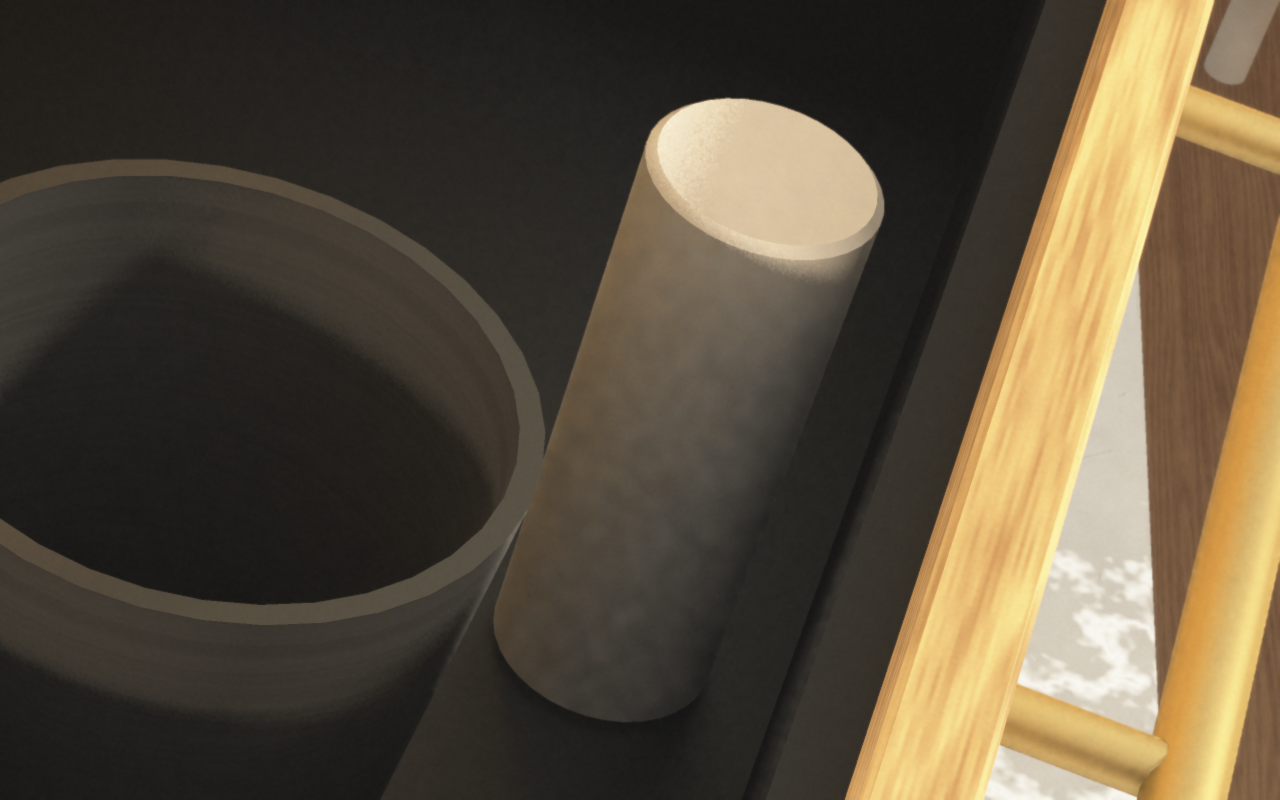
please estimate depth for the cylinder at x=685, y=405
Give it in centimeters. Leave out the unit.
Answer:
53.9
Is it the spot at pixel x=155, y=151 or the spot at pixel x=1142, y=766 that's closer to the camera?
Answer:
spot at pixel x=1142, y=766
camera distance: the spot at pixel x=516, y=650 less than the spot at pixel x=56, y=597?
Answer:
No
